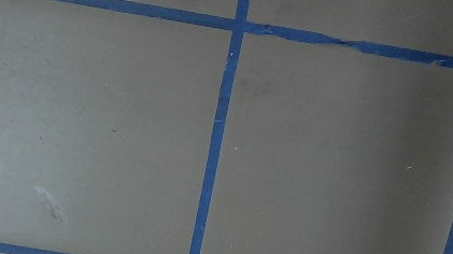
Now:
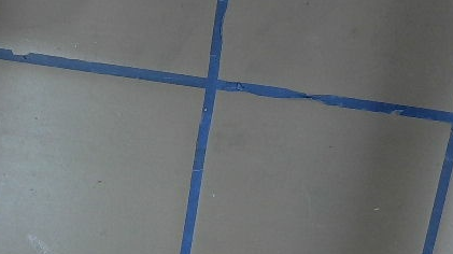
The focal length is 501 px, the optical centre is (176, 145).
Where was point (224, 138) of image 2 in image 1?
[250, 86]
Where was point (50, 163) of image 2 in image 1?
[60, 108]
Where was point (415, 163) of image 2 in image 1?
out of view
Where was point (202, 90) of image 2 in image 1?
[229, 33]
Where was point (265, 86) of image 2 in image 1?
[297, 30]
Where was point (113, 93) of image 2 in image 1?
[132, 33]
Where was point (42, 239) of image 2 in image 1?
[50, 191]
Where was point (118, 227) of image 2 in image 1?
[133, 180]
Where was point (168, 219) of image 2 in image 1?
[186, 172]
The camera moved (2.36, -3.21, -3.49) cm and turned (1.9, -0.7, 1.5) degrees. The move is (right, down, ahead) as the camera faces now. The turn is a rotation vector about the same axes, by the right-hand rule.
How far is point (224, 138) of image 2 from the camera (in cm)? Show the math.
In image 1: (250, 86)
Lens distortion: small
Without the rotation = (250, 86) rotated by (-1.9, 0.7, -1.5) degrees = (255, 101)
Shift in y = 101 - 138 = -37 px
Pixels from centre = 101 - 145 = -44 px
Depth = (focal length * move down - pixels from centre * move ahead) / shift = (501 * (-3.21) - (-44) * (-3.49)) / (-37) = (-1608.21 - 153.56) / (-37) = -1761.77 / (-37) = 47.6 cm
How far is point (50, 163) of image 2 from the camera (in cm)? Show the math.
In image 1: (60, 108)
Lens distortion: small
Without the rotation = (60, 108) rotated by (-1.9, 0.7, -1.5) degrees = (66, 128)
Shift in y = 128 - 163 = -35 px
Pixels from centre = 128 - 145 = -17 px
Depth = (focal length * move down - pixels from centre * move ahead) / shift = (501 * (-3.21) - (-17) * (-3.49)) / (-35) = (-1608.21 - 59.33) / (-35) = -1667.54 / (-35) = 47.6 cm
